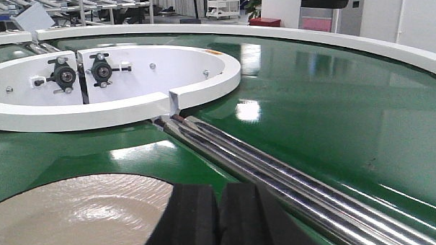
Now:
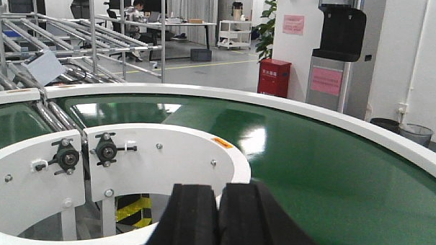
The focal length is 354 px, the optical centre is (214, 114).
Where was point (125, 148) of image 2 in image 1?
[119, 69]
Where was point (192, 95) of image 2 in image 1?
[181, 32]
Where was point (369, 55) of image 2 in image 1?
[357, 2]
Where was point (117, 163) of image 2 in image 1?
[113, 85]
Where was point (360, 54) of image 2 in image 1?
[348, 0]
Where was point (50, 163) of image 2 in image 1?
[48, 80]
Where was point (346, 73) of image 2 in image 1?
[335, 20]
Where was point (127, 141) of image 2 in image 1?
[121, 62]
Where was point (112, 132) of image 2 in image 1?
[106, 52]
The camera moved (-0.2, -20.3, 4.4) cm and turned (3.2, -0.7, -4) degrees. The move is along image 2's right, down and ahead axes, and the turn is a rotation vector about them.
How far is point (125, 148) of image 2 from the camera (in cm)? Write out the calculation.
Same point in image 1: (119, 69)
Lens distortion: small
Without the rotation = (119, 69) rotated by (-3.2, 0.7, 4) degrees = (127, 83)
Parallax in y = 83 - 148 = -65 px
Pixels from centre = 83 - 114 = -31 px
Depth = (focal length × move down - pixels from centre × move ahead) / parallax = (354 × (-20.3) - (-31) × 4.4) / (-65) = (-7186.2 - (-136.4)) / (-65) = -7049.8 / (-65) = 108.5 cm
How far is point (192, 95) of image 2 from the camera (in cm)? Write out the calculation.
Same point in image 1: (181, 32)
Lens distortion: small
Without the rotation = (181, 32) rotated by (-3.2, 0.7, 4) degrees = (191, 51)
Parallax in y = 51 - 95 = -44 px
Pixels from centre = 51 - 114 = -63 px
Depth = (focal length × move down - pixels from centre × move ahead) / parallax = (354 × (-20.3) - (-63) × 4.4) / (-44) = (-7186.2 - (-277.2)) / (-44) = -6909 / (-44) = 157.0 cm
